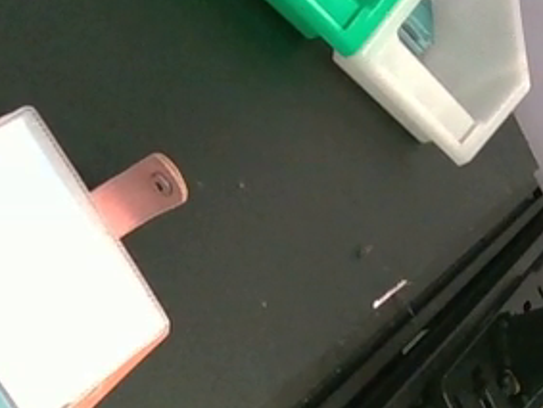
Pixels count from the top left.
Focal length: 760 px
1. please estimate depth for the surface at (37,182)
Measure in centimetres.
25.5 cm, roughly.
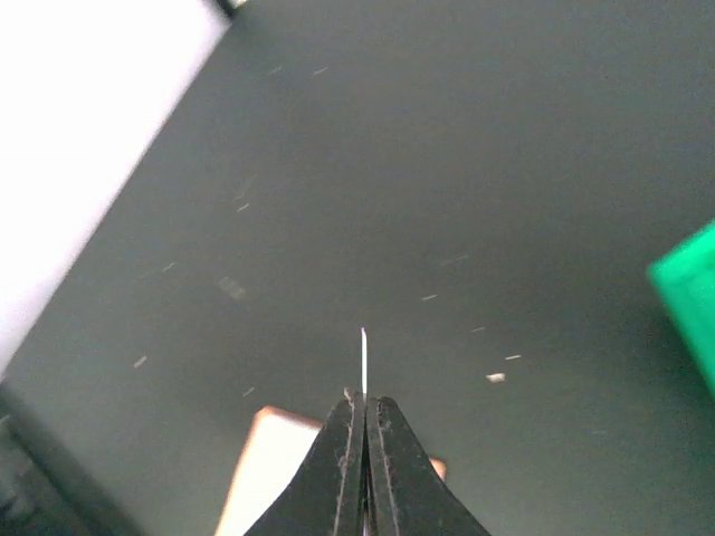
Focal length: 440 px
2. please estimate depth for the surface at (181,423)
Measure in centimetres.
40.1 cm, roughly.
